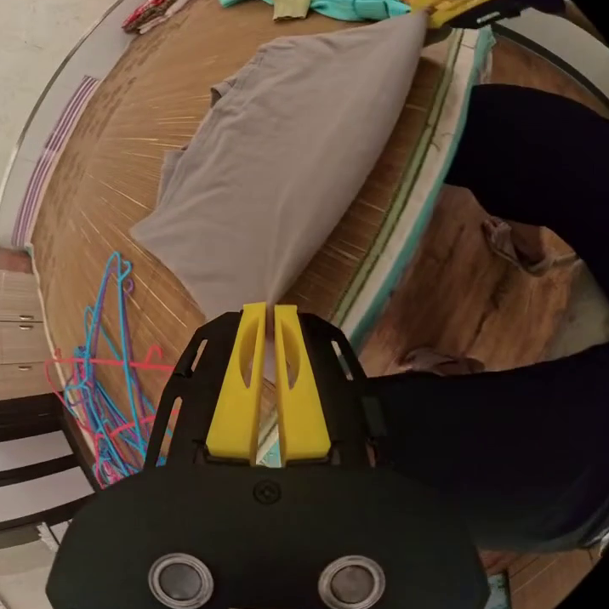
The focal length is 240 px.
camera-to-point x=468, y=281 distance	658 millimeters
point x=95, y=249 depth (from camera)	425 millimeters
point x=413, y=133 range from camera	200 millimeters
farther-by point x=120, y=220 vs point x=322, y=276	153 millimeters
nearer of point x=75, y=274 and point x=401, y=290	point x=75, y=274
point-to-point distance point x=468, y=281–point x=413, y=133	614 millimeters
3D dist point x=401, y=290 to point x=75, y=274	1001 millimeters
